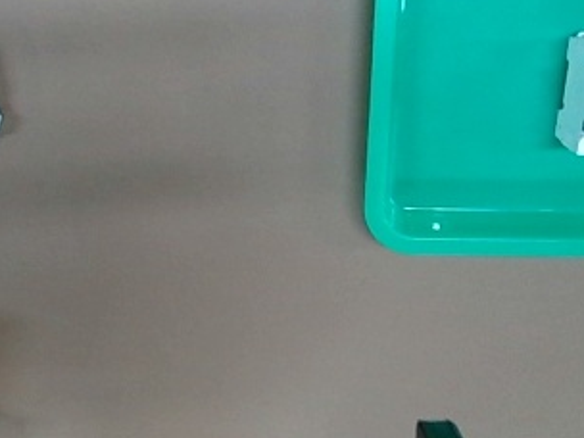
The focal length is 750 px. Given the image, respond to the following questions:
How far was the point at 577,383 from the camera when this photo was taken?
625 mm

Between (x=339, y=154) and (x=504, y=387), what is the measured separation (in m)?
0.242

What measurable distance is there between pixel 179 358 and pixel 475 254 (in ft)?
0.810

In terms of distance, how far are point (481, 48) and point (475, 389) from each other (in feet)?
0.909

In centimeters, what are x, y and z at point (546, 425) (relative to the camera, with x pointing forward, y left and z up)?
(63.9, -20.9, -17.0)

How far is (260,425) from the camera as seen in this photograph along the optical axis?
63.3 centimetres

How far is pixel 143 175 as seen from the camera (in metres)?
0.550

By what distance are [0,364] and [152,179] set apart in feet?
0.682

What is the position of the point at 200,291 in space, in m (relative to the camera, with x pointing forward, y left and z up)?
(0.586, 0.072, -0.056)

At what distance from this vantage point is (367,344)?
23.92 inches

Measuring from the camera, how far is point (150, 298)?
0.587 metres

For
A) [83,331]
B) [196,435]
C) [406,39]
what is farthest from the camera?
[196,435]

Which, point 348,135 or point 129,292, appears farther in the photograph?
point 129,292

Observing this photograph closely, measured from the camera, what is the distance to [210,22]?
51.0 cm

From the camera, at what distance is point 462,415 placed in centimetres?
63.4

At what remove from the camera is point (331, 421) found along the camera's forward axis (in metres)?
0.633

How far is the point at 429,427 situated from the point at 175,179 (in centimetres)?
42.4

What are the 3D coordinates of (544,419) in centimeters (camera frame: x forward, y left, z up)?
(63.8, -20.7, -16.4)

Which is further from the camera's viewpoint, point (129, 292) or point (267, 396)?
point (267, 396)

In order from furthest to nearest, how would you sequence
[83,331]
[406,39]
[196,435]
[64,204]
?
[196,435] > [83,331] > [64,204] > [406,39]

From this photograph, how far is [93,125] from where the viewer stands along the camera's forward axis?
1.753 ft

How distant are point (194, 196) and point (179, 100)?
0.074 meters
